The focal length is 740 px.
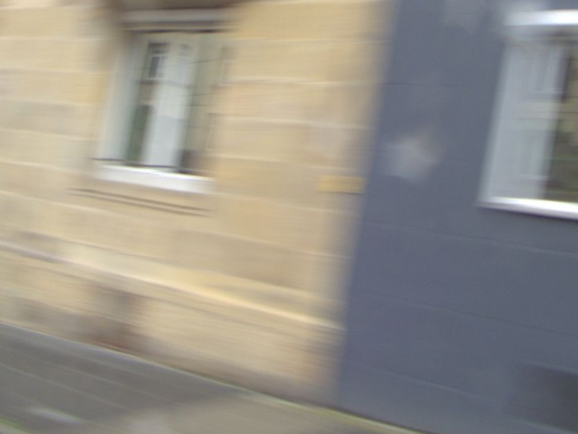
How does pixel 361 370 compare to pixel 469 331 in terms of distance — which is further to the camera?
pixel 361 370

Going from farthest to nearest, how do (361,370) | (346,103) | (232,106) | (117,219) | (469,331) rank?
1. (117,219)
2. (232,106)
3. (346,103)
4. (361,370)
5. (469,331)

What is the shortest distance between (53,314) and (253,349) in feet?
9.25

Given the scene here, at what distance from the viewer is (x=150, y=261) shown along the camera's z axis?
7876 millimetres

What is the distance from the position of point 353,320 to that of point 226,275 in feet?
4.84

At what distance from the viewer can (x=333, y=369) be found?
6594 mm

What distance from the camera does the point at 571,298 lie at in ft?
18.6

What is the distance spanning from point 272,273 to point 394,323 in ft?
4.37

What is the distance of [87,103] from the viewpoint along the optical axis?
8.71m

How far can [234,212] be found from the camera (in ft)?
24.2

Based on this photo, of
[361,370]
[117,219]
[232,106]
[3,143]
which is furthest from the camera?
[3,143]

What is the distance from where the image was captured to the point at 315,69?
7125 mm

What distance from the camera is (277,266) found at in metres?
7.06

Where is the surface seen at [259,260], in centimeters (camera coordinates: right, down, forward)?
(-29, 41, 717)

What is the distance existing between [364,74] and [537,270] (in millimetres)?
2304

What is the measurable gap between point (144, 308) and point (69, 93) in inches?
112

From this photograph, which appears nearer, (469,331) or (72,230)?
(469,331)

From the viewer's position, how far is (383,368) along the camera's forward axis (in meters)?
6.39

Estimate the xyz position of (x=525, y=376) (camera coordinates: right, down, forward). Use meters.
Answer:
(1.83, 1.19, 5.74)

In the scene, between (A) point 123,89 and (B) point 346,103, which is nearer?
(B) point 346,103

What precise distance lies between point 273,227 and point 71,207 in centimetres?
284

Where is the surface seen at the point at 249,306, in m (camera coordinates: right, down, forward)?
(-0.39, 0.84, 7.14)

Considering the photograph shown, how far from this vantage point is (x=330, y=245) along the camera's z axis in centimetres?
681
